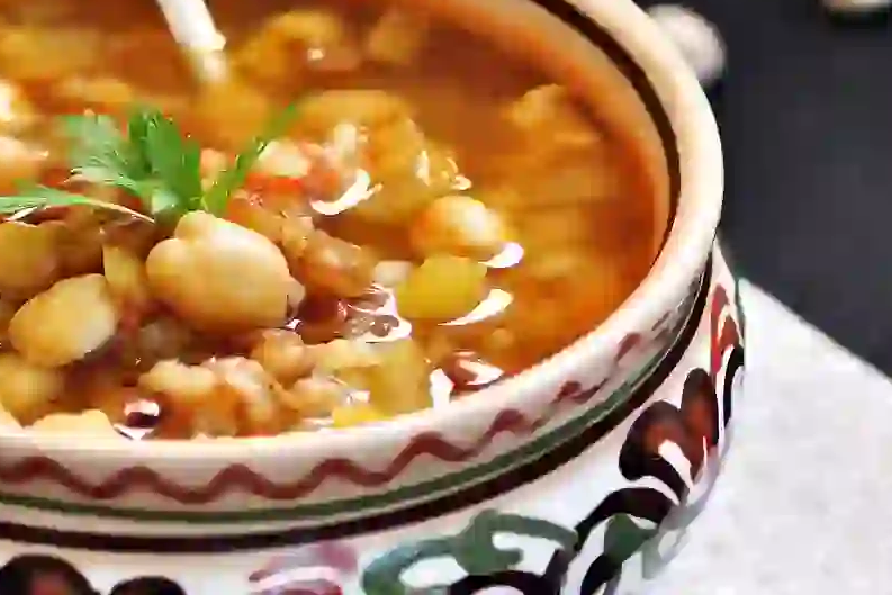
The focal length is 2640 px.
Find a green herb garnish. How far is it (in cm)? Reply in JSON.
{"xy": [138, 170], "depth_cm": 29.2}
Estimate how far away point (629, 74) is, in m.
0.304
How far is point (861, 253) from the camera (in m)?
0.415
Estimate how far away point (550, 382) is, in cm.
25.1
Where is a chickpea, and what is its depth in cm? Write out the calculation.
Pixel: (222, 276)
Edges: (151, 251), (288, 299)
Apparent span = √((288 - 151)² + (299 - 251)²) = 145 px
True span ≈ 1.5 cm
Depth = focal length × true span / apparent span = 2640 × 1.5 / 145 = 27.3 cm
